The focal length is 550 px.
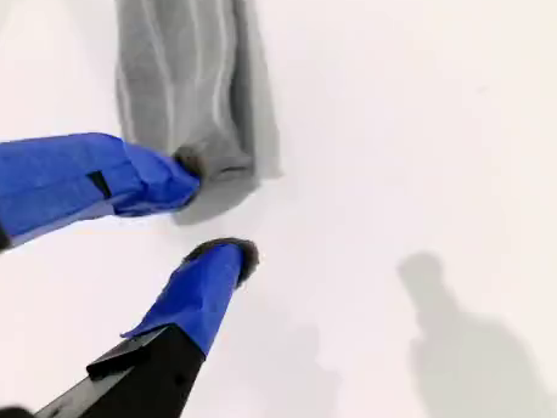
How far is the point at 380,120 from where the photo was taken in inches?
9.45

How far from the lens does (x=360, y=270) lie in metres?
0.25

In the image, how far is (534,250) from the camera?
205 millimetres

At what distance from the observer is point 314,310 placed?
270 mm

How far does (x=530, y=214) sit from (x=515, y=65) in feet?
0.18

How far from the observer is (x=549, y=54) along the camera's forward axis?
0.20 metres

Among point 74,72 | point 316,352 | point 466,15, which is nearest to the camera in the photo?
point 466,15

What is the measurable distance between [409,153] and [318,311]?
0.293 ft

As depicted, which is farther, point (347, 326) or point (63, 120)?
point (63, 120)

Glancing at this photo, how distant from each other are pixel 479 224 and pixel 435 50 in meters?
0.07

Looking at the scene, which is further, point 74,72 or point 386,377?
point 74,72

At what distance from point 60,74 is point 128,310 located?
0.627ft

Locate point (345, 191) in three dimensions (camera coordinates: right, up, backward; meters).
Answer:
(0.031, 0.008, -0.253)

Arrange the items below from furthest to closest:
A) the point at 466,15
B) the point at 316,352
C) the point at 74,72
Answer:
the point at 74,72 > the point at 316,352 > the point at 466,15

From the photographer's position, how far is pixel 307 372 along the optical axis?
0.28 m

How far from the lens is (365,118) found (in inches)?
9.64

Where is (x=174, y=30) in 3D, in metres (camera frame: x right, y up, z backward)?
(-0.060, 0.102, -0.312)

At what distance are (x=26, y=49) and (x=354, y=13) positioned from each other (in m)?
0.31

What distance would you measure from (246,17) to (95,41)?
14.7 cm

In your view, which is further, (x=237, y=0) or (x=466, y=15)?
(x=237, y=0)

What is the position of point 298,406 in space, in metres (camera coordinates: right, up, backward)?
(0.010, -0.099, -0.279)

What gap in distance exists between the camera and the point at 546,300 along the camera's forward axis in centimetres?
20.3

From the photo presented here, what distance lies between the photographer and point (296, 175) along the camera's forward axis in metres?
0.27
